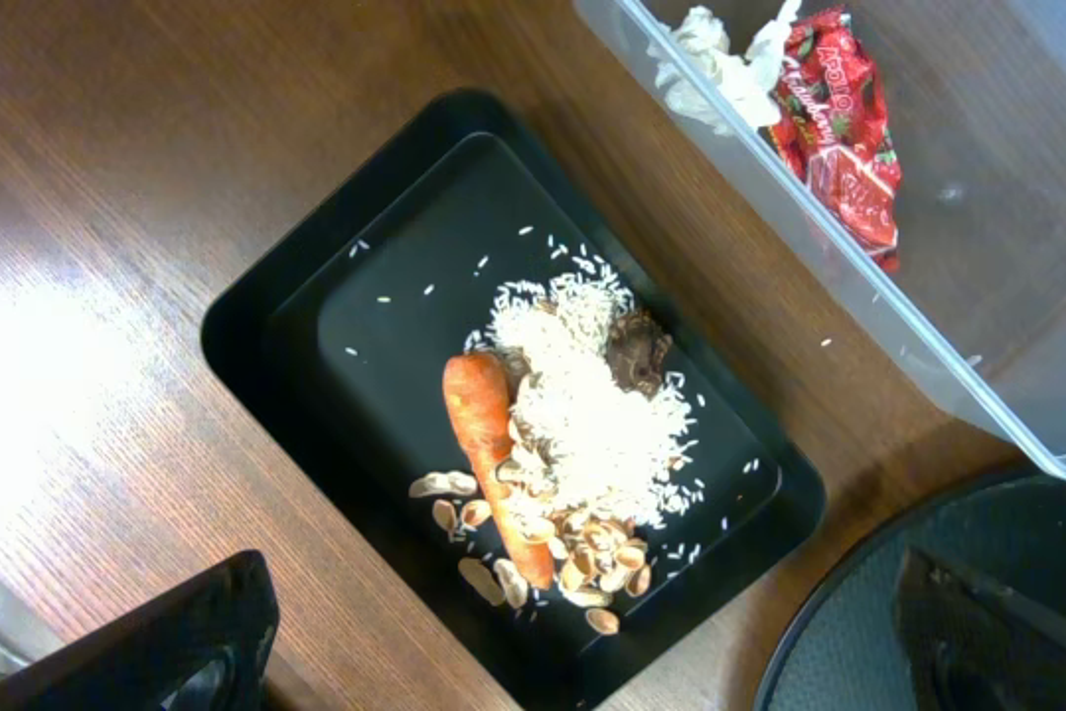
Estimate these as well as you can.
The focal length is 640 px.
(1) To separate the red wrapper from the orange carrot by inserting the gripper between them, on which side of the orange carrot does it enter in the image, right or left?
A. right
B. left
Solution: A
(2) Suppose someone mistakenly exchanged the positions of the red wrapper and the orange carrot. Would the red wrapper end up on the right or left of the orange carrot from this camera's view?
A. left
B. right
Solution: A
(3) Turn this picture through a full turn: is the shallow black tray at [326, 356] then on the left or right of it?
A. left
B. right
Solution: A
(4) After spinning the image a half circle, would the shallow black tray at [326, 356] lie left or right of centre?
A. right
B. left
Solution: A
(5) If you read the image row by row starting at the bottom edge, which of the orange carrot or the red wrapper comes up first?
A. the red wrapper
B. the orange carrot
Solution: B
